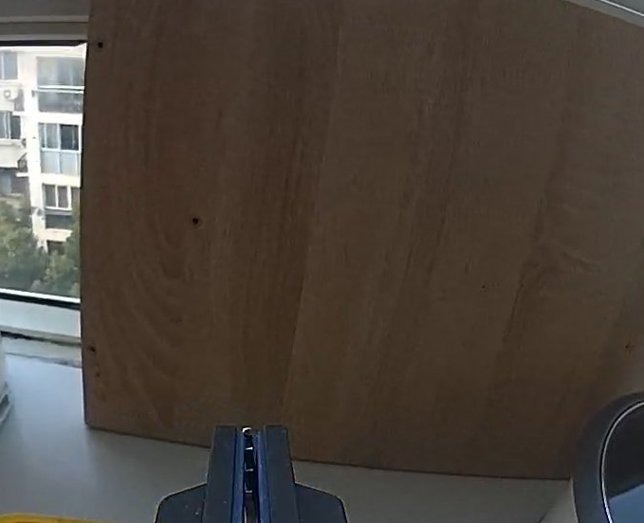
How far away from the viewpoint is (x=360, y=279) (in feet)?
1.428

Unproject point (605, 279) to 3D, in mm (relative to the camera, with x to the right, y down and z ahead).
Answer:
(235, 12, 442)

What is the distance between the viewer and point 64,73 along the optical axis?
0.472 m

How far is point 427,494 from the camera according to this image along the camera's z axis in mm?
486

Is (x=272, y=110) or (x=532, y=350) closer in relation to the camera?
(x=272, y=110)

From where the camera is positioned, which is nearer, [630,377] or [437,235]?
[437,235]

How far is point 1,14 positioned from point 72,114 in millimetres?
132

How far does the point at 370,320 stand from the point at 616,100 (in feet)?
0.843

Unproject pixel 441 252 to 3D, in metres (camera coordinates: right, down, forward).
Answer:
(0.089, -0.007, 0.430)

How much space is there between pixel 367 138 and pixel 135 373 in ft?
0.871

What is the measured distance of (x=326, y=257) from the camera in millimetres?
428

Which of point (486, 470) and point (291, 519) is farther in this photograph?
point (486, 470)

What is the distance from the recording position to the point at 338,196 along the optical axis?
41.2 cm

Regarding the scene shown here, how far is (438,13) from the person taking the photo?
14.46 inches

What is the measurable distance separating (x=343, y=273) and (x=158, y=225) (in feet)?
0.462

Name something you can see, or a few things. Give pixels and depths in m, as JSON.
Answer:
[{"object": "wooden board", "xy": [403, 212], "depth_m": 0.417}]

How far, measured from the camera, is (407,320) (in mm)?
449

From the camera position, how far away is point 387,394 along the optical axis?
0.474 m
